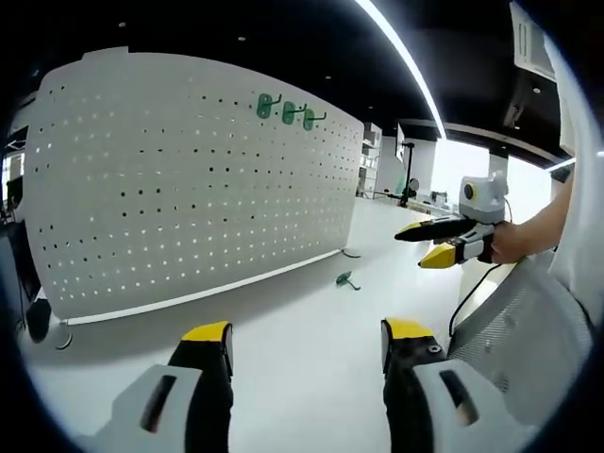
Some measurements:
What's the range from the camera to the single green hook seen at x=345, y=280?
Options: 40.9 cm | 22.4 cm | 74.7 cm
40.9 cm
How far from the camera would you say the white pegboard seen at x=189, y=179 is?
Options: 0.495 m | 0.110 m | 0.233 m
0.233 m
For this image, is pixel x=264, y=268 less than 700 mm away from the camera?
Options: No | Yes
Yes
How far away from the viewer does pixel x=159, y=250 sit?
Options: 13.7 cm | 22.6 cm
22.6 cm
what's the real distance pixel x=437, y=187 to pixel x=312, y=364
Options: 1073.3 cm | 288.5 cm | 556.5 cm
556.5 cm
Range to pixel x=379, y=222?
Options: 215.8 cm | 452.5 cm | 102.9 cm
102.9 cm
